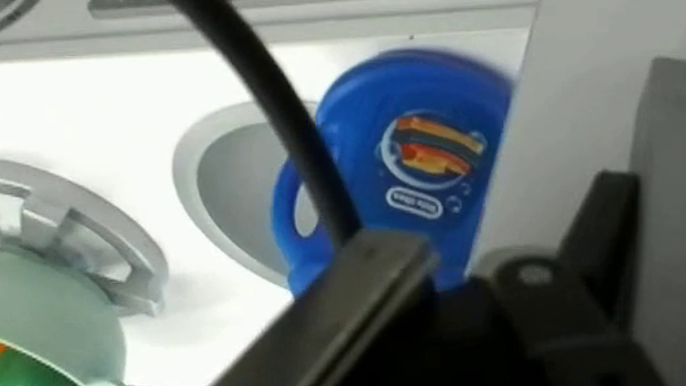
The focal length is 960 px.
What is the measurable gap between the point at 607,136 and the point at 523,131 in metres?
0.018

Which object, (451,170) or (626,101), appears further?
(451,170)

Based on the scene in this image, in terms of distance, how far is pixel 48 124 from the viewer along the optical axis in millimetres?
450

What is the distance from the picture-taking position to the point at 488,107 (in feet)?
1.084

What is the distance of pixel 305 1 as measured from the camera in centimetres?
37.5

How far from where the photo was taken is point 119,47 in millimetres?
398

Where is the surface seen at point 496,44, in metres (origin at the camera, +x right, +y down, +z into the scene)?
(0.053, -0.052, 0.329)

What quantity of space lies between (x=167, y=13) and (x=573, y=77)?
0.781ft

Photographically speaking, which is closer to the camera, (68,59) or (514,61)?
(514,61)

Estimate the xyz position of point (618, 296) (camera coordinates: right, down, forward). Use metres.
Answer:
(0.038, 0.014, 0.129)

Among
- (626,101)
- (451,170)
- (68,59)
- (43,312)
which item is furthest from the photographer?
(43,312)

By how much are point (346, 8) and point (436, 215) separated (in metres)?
0.094

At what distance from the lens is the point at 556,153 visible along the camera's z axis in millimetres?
191

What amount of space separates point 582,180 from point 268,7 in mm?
219

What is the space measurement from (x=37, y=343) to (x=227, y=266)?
0.093 meters

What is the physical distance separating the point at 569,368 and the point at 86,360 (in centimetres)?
41.4

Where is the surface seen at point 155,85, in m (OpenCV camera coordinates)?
(-0.074, -0.044, 0.403)

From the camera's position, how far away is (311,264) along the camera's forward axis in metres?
0.313

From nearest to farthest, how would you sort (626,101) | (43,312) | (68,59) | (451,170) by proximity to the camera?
(626,101) → (451,170) → (68,59) → (43,312)

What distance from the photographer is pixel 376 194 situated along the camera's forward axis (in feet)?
1.060

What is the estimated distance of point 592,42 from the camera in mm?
208

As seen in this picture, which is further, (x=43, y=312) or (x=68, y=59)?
(x=43, y=312)

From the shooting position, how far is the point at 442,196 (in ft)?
1.058
